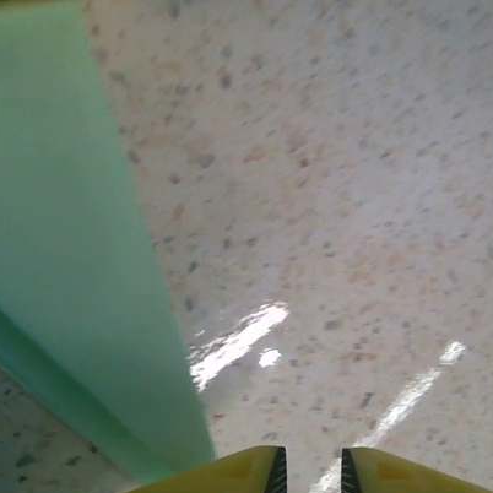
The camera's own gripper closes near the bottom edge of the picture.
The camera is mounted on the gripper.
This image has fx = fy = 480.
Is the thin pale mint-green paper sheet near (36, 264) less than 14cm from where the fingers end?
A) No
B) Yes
B)
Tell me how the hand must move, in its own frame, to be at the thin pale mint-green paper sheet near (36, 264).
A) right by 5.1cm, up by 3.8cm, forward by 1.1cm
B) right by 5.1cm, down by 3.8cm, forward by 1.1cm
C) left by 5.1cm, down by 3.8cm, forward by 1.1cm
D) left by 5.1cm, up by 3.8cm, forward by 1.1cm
D)
